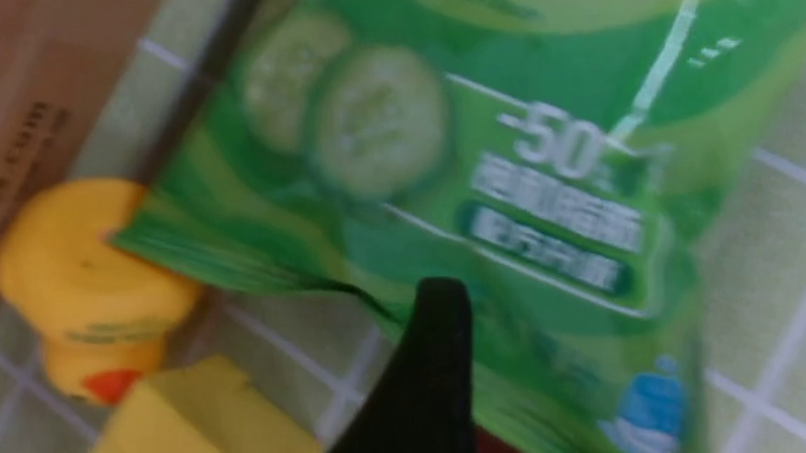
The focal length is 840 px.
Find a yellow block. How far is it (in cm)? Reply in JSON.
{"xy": [195, 413], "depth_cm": 19.3}
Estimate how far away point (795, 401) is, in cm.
19.5
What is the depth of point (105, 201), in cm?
21.2
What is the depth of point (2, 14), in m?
0.192
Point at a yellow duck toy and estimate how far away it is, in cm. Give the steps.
Pixel: (82, 274)
Edge pixels: (40, 192), (151, 372)
Size in pixels = √((151 - 40)² + (372 - 192)²) = 211 px
True size ≈ 5.2 cm
Distance from the camera = focal length · true size / size in pixels = 840 · 5.2 / 211 = 20.7 cm
